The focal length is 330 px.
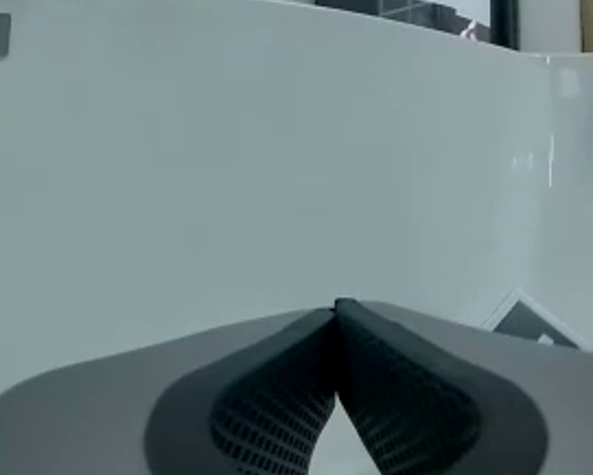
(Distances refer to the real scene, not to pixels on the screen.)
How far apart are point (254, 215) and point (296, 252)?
5.2cm

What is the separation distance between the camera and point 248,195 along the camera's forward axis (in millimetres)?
246

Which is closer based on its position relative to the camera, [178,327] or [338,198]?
[178,327]

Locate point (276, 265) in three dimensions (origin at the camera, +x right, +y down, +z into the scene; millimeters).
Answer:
(-16, 24, 276)

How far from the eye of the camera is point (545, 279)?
46.8cm

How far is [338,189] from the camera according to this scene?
28.4 centimetres

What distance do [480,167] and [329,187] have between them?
9.36 inches

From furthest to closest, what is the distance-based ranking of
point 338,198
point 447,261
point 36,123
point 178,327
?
1. point 447,261
2. point 338,198
3. point 178,327
4. point 36,123

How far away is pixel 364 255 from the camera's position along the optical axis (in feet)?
1.055

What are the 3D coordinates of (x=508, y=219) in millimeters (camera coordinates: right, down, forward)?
(324, -13, 453)

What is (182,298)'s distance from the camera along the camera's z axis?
0.246 metres

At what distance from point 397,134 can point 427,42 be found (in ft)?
0.368

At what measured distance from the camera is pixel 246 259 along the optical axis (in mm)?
261

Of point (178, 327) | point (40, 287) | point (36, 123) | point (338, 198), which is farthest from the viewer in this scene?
point (338, 198)

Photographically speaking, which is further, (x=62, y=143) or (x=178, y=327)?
(x=178, y=327)

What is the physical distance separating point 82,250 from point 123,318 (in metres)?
0.057

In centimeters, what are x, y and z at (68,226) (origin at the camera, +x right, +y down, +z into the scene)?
(-14.4, -0.1, 19.3)

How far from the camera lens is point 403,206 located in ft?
1.087

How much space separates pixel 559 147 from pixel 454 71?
0.248 m

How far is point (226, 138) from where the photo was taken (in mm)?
225

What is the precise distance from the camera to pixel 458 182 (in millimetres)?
366

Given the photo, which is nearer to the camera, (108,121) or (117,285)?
(108,121)

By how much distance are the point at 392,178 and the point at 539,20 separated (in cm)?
128.1
